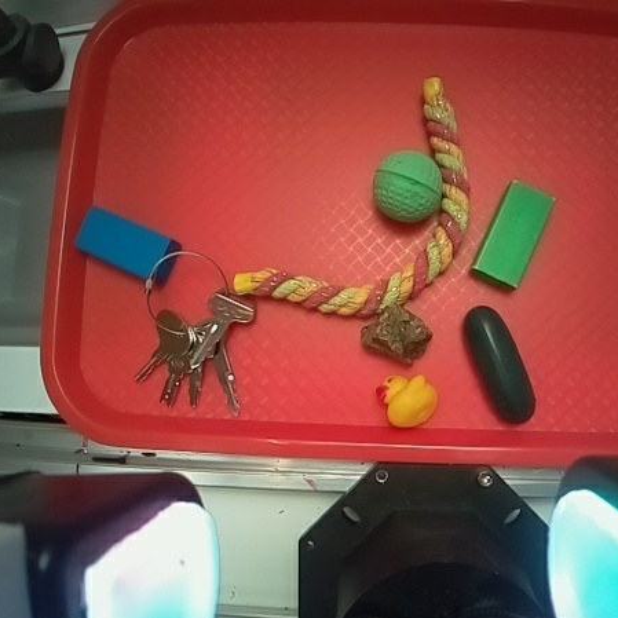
> If some code reports x(the green ball) < x(the blue rectangular block located at column 125, row 242) for this photo, which way across the image, left or right, does its x-axis run?
Left
> If a scanner moves across this frame right to left, which of the smooth green block located at column 515, row 234 or the green ball gets scanned earlier?
The smooth green block
> If the camera were centred on the smooth green block located at column 515, row 234 and should pan to centre the blue rectangular block located at column 125, row 242, which pan direction would be an error, right or left?
Right
